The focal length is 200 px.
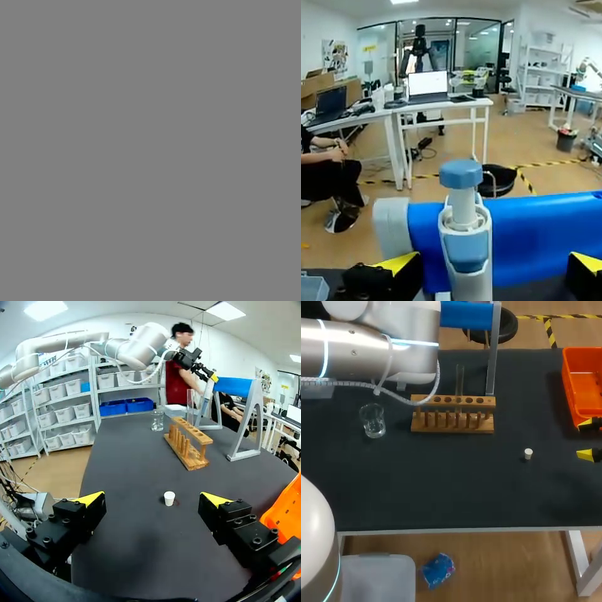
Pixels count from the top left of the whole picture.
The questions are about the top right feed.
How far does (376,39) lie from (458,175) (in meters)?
5.997

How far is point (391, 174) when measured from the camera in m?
2.075

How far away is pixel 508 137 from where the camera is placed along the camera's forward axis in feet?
9.281

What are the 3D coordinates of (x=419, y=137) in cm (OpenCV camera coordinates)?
(-46.7, -19.2, 292.8)

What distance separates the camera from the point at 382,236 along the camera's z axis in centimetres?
10.6

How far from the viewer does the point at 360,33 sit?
14.867 feet

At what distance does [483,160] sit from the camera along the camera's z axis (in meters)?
1.934

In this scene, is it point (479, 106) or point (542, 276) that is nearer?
point (542, 276)

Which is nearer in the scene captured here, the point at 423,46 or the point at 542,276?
the point at 542,276

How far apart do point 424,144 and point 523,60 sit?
9.875 feet

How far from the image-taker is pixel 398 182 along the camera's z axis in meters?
1.800

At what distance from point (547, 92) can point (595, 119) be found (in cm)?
126.8

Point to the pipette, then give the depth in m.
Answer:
(465, 257), 0.079 m

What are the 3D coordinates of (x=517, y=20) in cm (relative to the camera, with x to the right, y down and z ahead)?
(131.3, -308.0, 375.4)

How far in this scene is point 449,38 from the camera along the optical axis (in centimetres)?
498.8

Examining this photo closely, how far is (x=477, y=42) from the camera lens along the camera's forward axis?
5079mm

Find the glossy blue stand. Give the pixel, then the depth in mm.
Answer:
(577, 229), 108 mm

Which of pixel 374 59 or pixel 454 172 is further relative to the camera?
pixel 374 59

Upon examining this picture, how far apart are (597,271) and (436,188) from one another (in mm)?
1807
